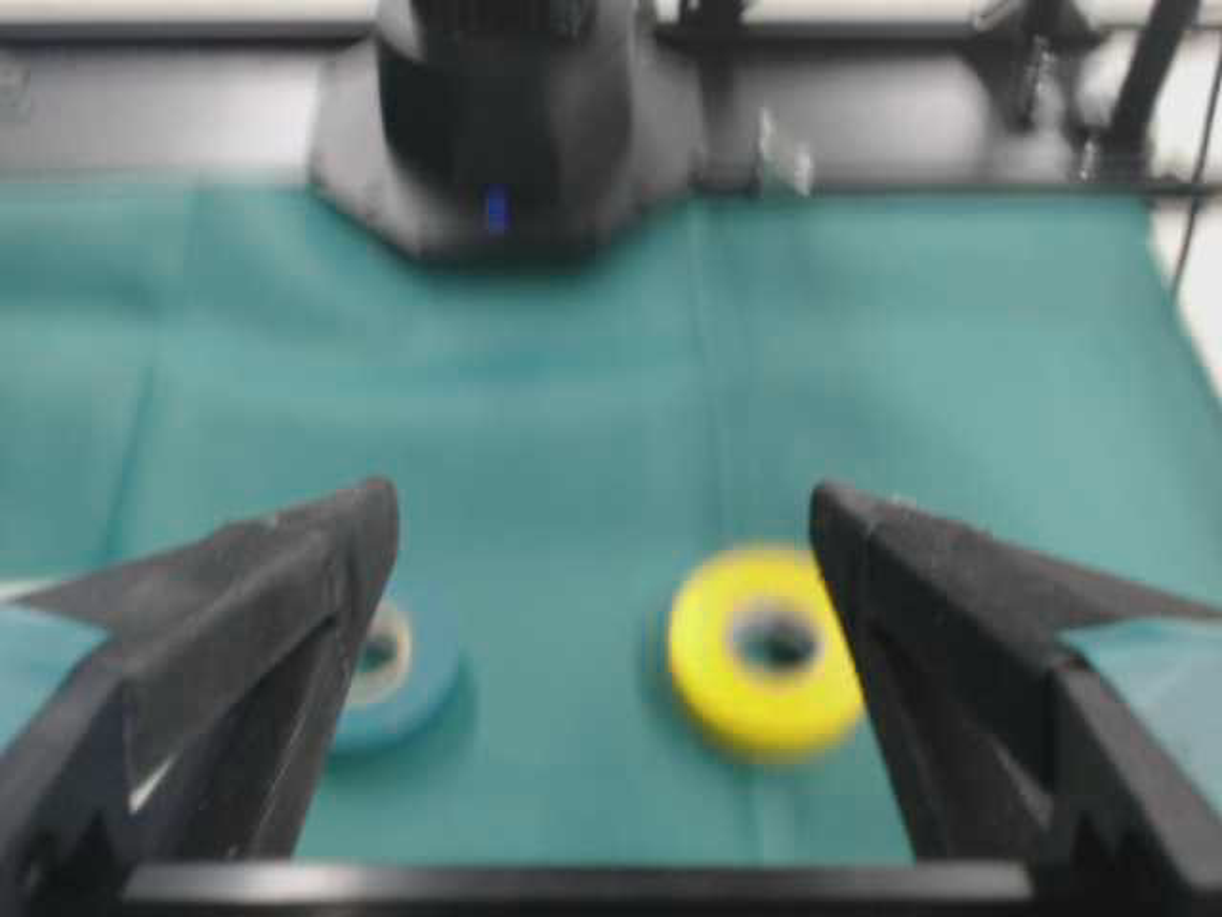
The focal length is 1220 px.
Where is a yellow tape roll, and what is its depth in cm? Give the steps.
Location: (757, 650)
Endpoints: (722, 555), (792, 755)
Size in the image = sqrt((792 - 722)**2 + (755 - 555)**2) = 212 px
Real size ~ 7.7 cm
Depth = focal length * real size / size in the image = 1220 * 7.7 / 212 = 44.3 cm
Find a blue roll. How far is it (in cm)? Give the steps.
Location: (396, 696)
Endpoints: (381, 749), (429, 604)
Size in the image = sqrt((429 - 381)**2 + (749 - 604)**2) = 153 px
Real size ~ 5.4 cm
Depth = focal length * real size / size in the image = 1220 * 5.4 / 153 = 43.1 cm
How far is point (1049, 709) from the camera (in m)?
0.10
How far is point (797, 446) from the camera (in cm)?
51.4
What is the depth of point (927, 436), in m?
0.52
